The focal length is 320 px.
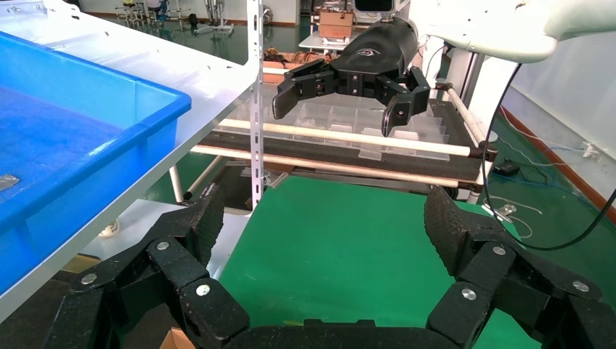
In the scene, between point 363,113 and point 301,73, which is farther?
point 363,113

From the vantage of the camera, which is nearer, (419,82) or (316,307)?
(419,82)

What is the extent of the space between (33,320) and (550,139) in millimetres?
3188

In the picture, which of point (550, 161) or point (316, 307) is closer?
point (316, 307)

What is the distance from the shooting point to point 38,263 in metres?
0.22

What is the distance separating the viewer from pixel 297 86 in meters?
0.32

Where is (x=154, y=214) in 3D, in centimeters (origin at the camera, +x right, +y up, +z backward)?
(-44.3, -10.5, -90.3)

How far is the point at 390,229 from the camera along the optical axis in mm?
699

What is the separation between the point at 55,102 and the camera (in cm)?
41.8

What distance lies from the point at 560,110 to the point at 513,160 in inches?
20.16

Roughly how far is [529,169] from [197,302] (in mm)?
2906

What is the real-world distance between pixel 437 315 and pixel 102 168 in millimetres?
264

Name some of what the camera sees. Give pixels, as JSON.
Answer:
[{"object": "white shelf post", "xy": [254, 102]}]

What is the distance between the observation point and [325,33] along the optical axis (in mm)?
3364

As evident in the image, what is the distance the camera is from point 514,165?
237.1cm

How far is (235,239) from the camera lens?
813 mm

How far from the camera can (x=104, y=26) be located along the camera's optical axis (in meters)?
0.64

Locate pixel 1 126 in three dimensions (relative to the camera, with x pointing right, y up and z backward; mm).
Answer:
(-359, 60, -366)
